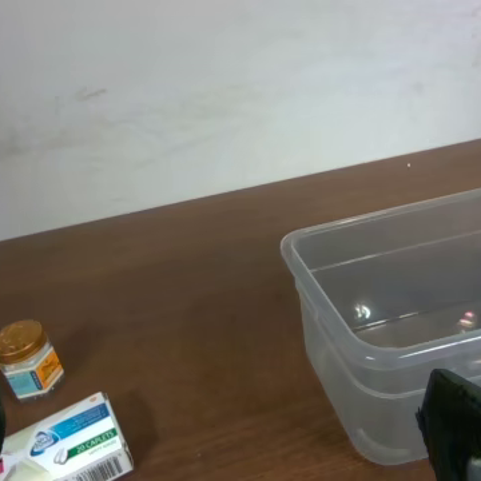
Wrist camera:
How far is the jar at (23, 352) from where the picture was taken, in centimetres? ~31.4 cm
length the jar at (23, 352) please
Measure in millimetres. ~59 mm
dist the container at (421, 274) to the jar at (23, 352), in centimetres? ~30.5 cm
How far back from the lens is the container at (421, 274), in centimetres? ~33.5 cm
